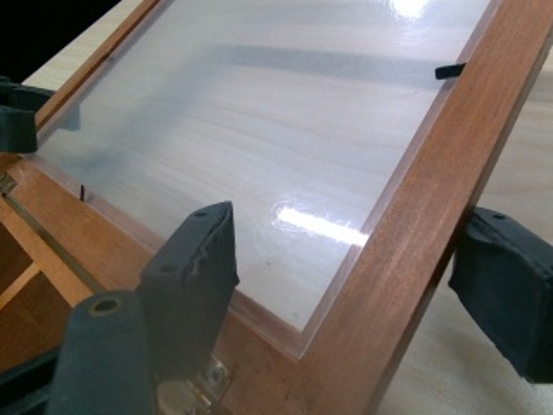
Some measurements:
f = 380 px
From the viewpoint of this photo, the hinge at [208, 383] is 3 inches away.
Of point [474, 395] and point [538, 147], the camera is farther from point [538, 147].
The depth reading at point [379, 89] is 8 inches.
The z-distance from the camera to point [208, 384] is 3 inches.
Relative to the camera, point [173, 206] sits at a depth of 9 inches.
